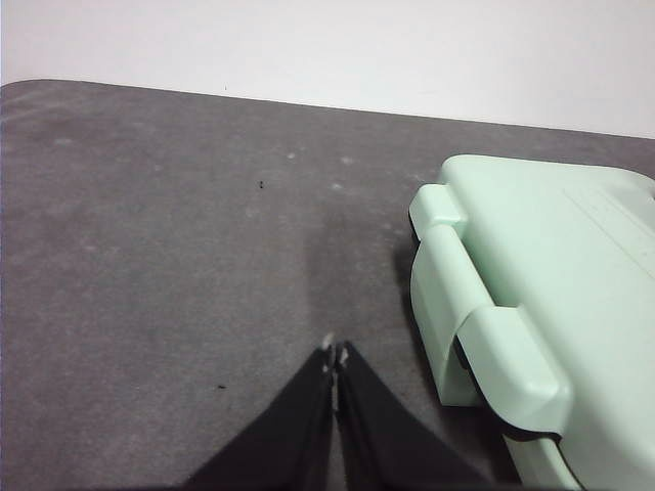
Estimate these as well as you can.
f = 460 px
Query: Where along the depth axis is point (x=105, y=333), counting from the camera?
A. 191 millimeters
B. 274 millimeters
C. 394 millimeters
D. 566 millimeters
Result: B
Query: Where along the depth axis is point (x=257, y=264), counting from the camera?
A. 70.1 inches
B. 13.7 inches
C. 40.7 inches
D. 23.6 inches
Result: B
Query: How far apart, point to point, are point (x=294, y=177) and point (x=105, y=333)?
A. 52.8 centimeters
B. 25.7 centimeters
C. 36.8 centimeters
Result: B
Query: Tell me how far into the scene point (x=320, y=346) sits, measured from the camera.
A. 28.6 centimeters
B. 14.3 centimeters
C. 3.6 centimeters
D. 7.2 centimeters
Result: A
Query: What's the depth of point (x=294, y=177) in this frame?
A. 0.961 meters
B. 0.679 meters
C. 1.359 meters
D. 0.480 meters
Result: D
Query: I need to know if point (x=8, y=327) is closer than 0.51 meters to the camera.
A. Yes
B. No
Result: A
